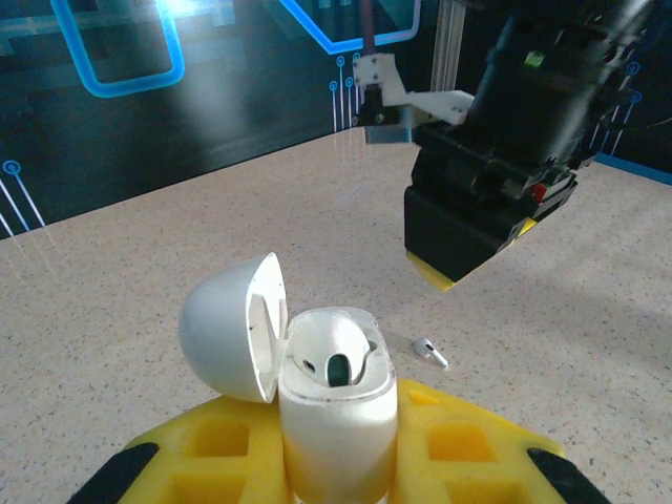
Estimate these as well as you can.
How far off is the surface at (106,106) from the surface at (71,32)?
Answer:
Approx. 0.089 m.
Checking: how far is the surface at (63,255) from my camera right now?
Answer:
Approx. 0.493 m.
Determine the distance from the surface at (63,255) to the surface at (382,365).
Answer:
Approx. 0.543 m.
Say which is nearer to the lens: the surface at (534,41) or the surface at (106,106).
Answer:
The surface at (534,41).
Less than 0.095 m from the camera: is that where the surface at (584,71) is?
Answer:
No.
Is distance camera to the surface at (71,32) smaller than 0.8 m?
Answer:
Yes.
